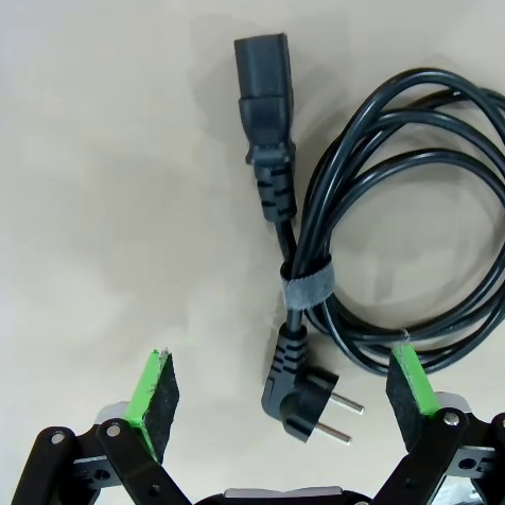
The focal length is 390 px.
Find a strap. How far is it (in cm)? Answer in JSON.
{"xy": [307, 285], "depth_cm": 13.9}
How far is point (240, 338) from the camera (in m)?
0.173
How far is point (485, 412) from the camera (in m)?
0.233
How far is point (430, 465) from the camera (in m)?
0.077
